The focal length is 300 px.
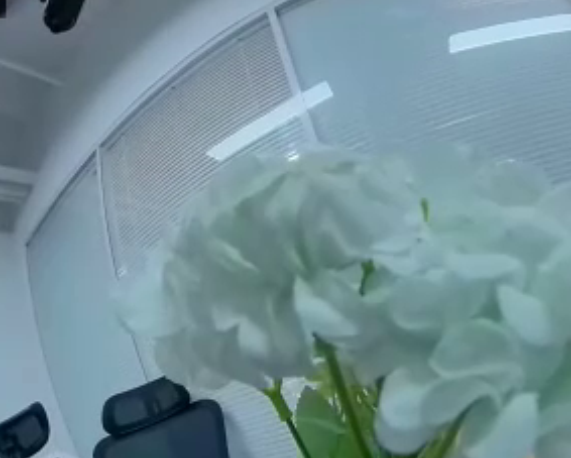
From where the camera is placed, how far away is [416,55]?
980mm

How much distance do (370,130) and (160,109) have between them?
102.6 centimetres

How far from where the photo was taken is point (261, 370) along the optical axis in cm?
8.2

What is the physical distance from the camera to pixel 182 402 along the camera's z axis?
41.97 inches

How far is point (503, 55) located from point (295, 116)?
0.72m

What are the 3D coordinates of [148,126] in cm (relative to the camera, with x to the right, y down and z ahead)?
(-65.4, -49.8, 154.6)

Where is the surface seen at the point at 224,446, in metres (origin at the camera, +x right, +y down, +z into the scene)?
(-0.272, 0.746, 0.953)

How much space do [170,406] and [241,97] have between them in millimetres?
1193

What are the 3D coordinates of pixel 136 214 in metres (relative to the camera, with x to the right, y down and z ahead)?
(-0.672, -0.086, 1.462)

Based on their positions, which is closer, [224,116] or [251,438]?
[251,438]

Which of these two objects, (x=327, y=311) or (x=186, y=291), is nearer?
(x=327, y=311)

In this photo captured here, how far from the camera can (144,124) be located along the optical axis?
1568mm

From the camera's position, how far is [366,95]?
1028 mm

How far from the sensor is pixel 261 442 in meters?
0.97

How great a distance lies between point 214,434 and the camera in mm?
975

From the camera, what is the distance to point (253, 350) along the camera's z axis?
0.08 metres

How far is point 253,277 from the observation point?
0.09 meters

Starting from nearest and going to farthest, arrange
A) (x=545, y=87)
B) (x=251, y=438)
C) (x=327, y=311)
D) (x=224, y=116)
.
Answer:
(x=327, y=311) → (x=545, y=87) → (x=251, y=438) → (x=224, y=116)

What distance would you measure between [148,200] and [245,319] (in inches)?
58.24

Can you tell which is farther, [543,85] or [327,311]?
[543,85]

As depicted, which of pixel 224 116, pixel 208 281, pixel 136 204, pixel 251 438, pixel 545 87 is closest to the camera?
pixel 208 281

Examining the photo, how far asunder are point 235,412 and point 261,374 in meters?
1.16

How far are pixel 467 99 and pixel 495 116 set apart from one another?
0.338ft
